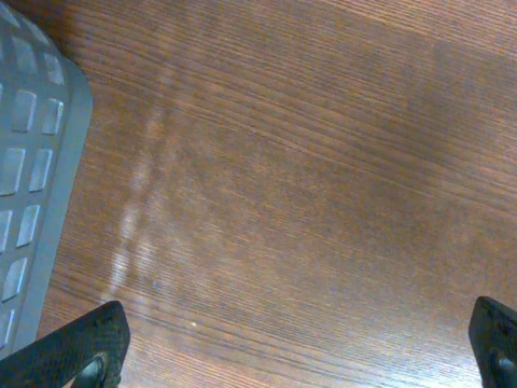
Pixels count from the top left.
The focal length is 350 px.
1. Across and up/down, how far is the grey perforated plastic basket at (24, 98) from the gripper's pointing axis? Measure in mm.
You'd move 147 mm left and 37 mm up.
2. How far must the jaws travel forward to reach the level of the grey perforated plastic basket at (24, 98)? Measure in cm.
11.8 cm or so.
